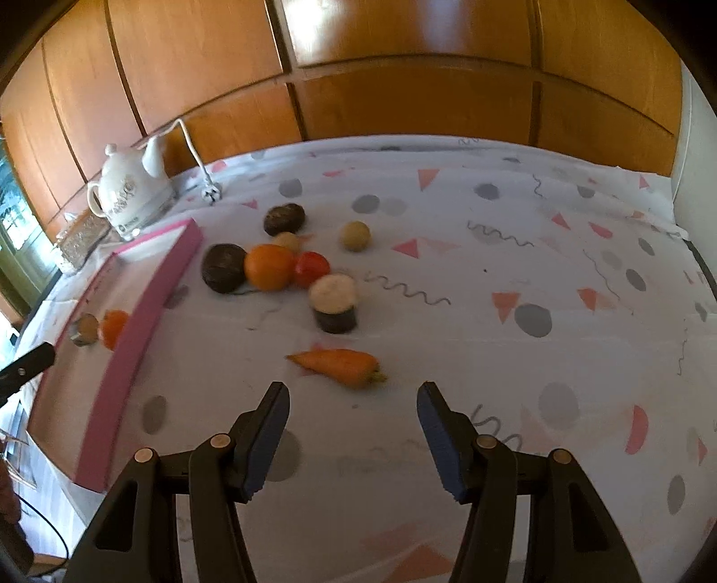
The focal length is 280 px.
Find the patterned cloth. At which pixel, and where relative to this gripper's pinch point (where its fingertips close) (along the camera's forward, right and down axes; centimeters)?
[537,278], offset (5.6, 14.9, -6.4)

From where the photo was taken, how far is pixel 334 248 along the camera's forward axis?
242mm

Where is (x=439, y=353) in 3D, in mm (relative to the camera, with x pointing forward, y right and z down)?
(161, 53, 25)

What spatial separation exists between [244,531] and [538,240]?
31.7 cm

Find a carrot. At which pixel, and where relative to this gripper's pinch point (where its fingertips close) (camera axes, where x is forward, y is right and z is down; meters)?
[339, 365], offset (0.021, -0.008, -0.007)

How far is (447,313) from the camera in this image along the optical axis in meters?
0.18

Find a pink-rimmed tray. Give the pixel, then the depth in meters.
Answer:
(147,309), 0.196 meters

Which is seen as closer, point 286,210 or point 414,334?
point 414,334

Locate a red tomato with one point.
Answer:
(312, 268)

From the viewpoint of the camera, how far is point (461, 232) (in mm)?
233

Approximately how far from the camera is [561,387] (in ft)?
0.42

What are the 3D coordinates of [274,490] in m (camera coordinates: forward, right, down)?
(0.118, -0.040, 0.093)

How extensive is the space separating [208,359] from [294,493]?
0.11 m

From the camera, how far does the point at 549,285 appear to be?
17.9 centimetres

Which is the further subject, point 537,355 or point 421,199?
point 421,199

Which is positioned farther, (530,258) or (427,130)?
(427,130)

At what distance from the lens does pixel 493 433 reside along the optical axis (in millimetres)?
123

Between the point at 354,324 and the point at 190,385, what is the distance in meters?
0.12

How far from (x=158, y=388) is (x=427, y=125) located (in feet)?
1.56

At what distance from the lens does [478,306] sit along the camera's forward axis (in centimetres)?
17.9

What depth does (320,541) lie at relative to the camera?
0.322 ft
